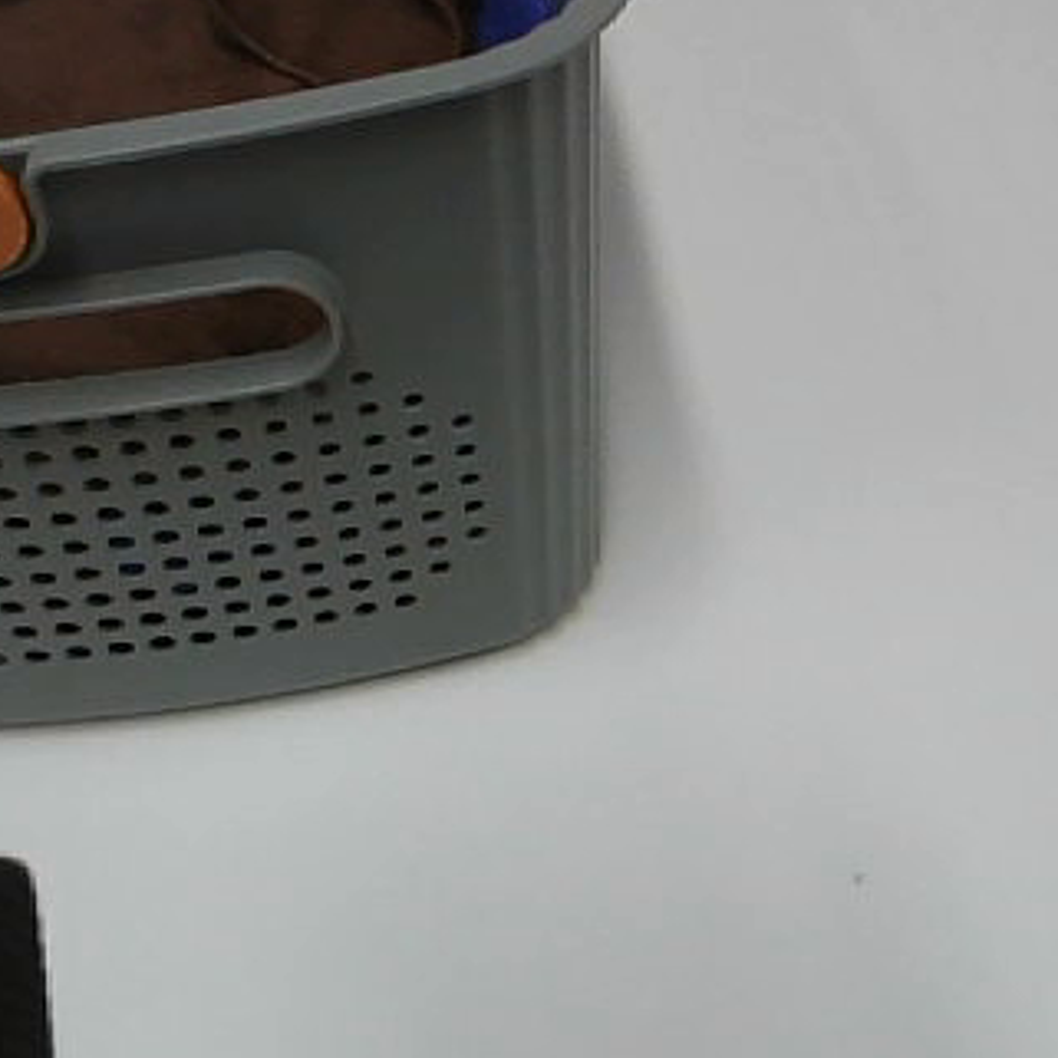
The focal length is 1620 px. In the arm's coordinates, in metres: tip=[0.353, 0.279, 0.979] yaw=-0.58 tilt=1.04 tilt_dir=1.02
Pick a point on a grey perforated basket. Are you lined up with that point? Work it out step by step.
Grey perforated basket: pixel (182, 532)
Spot straight below the gripper: below the image
Gap right in the image ≈ -0.100 m
Gap up in the image ≈ 0.188 m
Image right, in the arm's axes = (cos(yaw), sin(yaw)) = (cos(-0.58), sin(-0.58)) = (0.836, -0.548)
Image up, in the arm's axes = (-sin(yaw), cos(yaw)) = (0.548, 0.836)
Move = gap right × image right + gap up × image up = -0.100 × (0.836, -0.548) + 0.188 × (0.548, 0.836) = (0.019, 0.212) m
Target = tip + move = (0.353, 0.279) + (0.019, 0.212) = (0.372, 0.491) m
Distance to move = √(0.019² + 0.212²) = 0.213 m
Lined up (within 0.02 m)? 0.213 ≥ 0.02, so no
